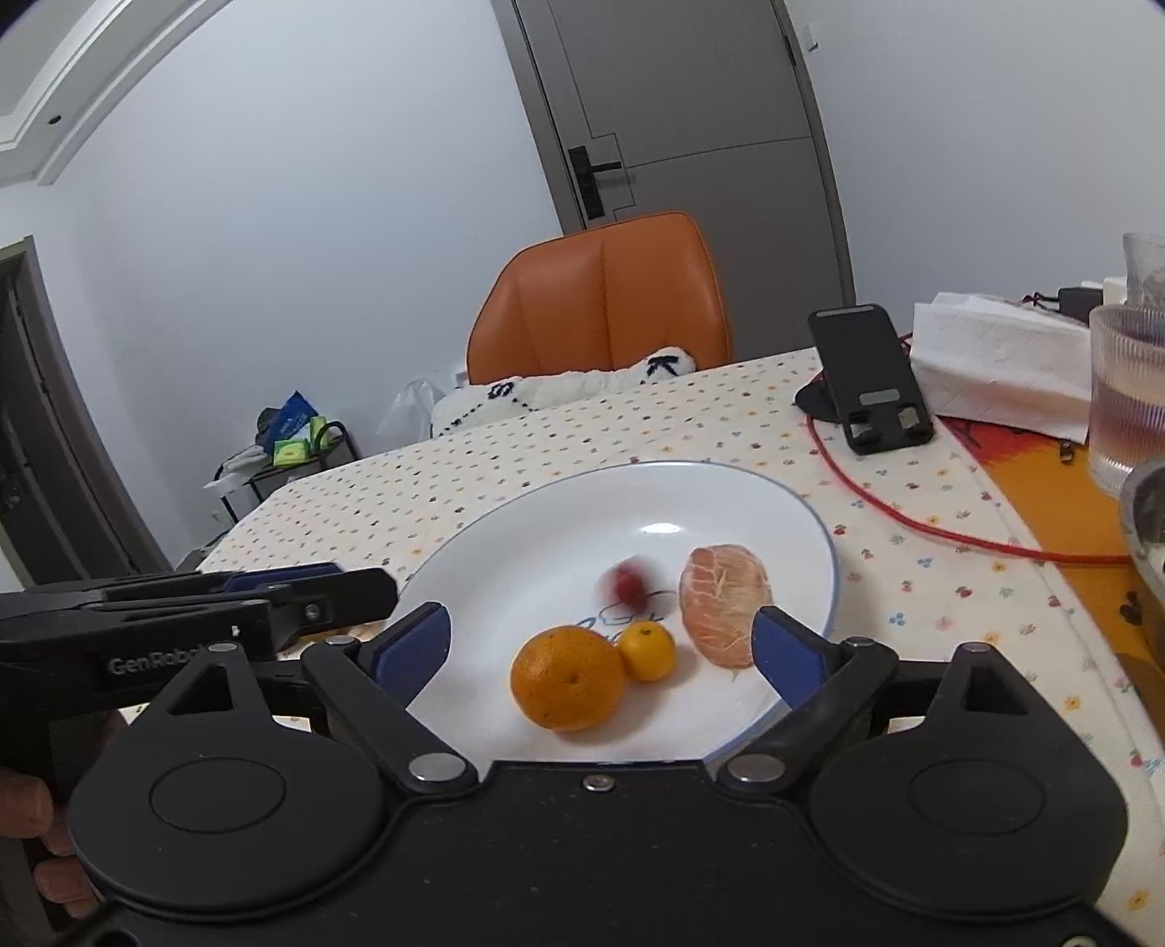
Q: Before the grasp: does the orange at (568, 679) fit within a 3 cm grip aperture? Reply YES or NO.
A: NO.
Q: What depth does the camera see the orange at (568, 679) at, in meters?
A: Around 0.189 m.
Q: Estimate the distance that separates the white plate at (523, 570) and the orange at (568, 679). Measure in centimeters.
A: Around 11.4 cm.
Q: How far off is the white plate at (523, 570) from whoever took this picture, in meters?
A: Around 0.297 m.
